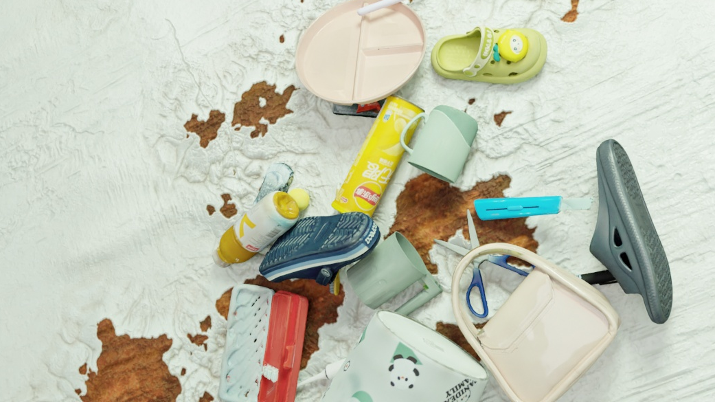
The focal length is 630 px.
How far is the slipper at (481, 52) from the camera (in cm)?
101.5
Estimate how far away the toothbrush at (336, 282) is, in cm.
107.5
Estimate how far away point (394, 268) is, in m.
0.967
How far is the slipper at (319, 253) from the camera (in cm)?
102.2
